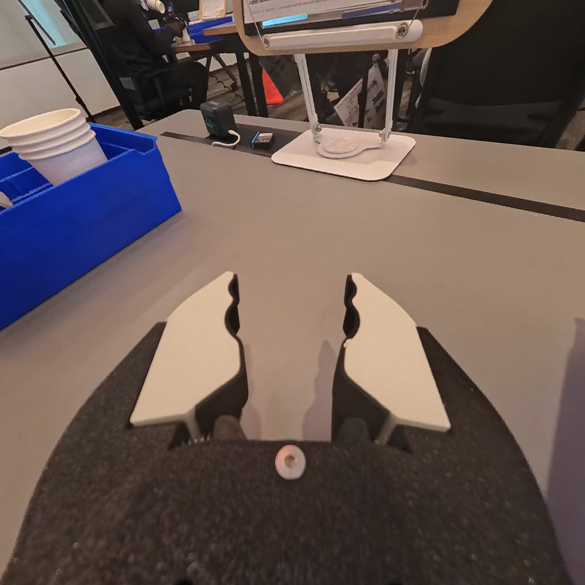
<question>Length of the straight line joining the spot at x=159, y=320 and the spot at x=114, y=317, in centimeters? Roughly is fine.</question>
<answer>Around 6 cm.</answer>
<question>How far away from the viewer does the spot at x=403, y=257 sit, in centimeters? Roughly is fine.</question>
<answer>Somewhere near 27 cm.</answer>
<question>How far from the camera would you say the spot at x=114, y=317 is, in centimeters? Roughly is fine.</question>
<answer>27 cm or so.</answer>
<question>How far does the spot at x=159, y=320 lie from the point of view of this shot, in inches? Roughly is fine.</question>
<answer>The camera is 10 in from the spot at x=159, y=320.</answer>
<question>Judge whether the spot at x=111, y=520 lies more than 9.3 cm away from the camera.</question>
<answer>no</answer>
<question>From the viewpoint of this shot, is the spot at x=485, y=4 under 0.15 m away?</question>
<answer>no</answer>
